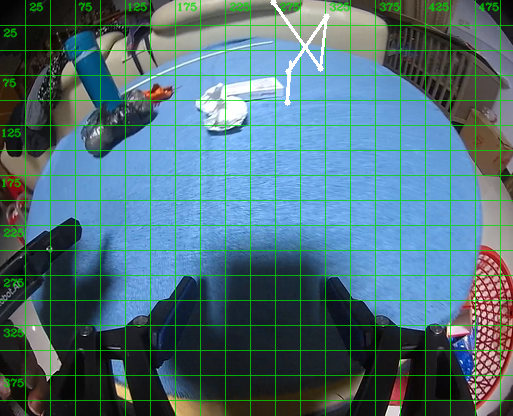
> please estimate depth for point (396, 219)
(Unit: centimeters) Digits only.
14
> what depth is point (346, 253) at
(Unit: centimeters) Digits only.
13
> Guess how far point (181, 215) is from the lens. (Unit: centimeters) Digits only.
16
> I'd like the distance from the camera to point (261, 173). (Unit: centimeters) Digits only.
18
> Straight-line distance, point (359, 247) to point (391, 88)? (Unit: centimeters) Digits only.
35
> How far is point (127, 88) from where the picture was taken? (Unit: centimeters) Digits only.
44
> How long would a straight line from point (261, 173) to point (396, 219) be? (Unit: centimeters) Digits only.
12
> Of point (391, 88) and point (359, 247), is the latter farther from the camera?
no
